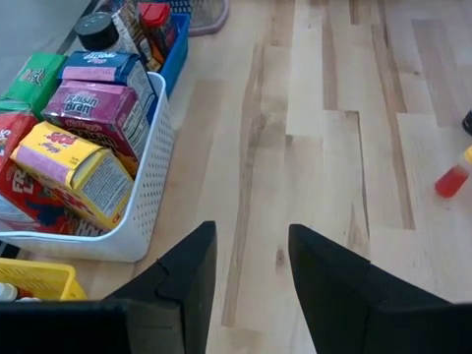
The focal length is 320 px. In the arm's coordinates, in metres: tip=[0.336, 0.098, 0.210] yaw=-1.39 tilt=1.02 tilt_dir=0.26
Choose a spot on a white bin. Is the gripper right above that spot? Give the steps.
White bin: at (143, 212)
Spot straight below the gripper: (267, 348)
Gap right in the picture ≈ -0.103 m
Gap up in the picture ≈ 0.104 m
Picture right, in the arm's axes = (cos(yaw), sin(yaw)) = (cos(-1.39), sin(-1.39)) = (0.180, -0.984)
Picture up, in the arm's axes = (-sin(yaw), cos(yaw)) = (0.984, 0.180)
Move = gap right × picture right + gap up × picture up = -0.103 × (0.180, -0.984) + 0.104 × (0.984, 0.180) = (0.084, 0.120) m
New position = tip + move = (0.336, 0.098) + (0.084, 0.120) = (0.420, 0.218) m
Distance to move = √(0.084² + 0.120²) = 0.146 m
Lined up (within 0.02 m)? 0.146 ≥ 0.02, so no
